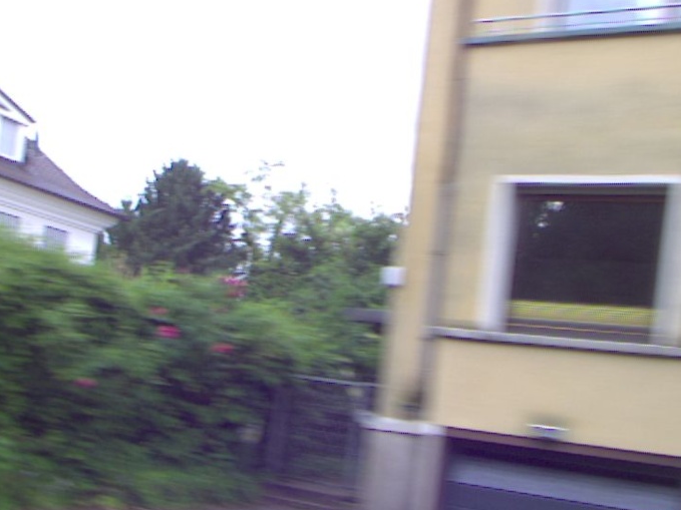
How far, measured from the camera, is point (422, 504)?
1006 cm

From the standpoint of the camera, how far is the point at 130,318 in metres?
11.2

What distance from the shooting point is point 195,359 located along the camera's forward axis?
443 inches

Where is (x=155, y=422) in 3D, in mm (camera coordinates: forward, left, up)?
(11457, 2188, -1892)

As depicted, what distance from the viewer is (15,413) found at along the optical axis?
9.34 m

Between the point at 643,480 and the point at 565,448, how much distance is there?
79 centimetres

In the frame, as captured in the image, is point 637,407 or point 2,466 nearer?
point 2,466

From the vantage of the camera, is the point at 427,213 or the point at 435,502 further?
the point at 427,213

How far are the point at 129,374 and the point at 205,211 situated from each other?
103 ft

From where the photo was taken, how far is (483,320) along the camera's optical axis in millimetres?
10167

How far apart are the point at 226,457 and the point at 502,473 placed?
3.61 meters

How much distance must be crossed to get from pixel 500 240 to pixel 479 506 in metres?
2.62

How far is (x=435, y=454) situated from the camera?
10113mm

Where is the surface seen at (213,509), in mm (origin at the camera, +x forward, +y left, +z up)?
(11128, 1476, -2824)

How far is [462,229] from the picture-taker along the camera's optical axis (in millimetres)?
10418

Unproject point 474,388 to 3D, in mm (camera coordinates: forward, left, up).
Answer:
(10073, -1357, -1305)

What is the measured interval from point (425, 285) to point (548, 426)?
9.61 ft

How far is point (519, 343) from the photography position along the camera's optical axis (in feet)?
32.5

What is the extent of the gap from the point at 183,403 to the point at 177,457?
643mm

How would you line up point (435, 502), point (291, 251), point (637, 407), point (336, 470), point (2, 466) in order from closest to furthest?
point (2, 466) < point (637, 407) < point (435, 502) < point (336, 470) < point (291, 251)

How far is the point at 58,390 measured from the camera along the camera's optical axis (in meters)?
9.82

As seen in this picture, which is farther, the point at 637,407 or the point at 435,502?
the point at 435,502

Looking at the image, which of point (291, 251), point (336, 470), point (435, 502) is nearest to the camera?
point (435, 502)
